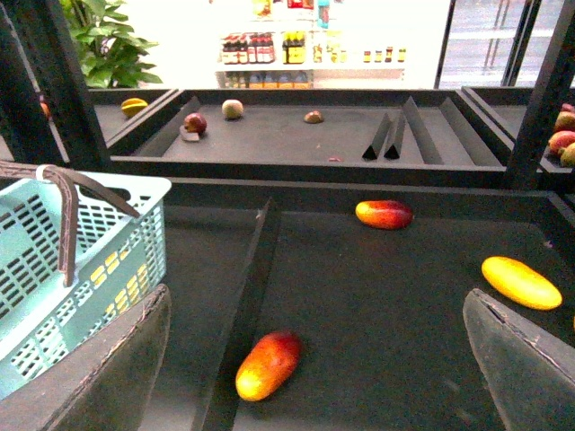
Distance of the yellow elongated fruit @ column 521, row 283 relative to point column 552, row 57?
0.436 metres
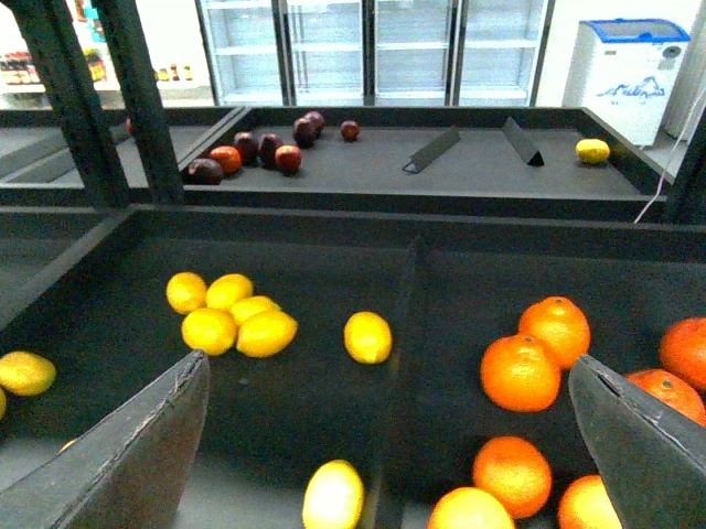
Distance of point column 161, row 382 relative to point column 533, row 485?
0.449 metres
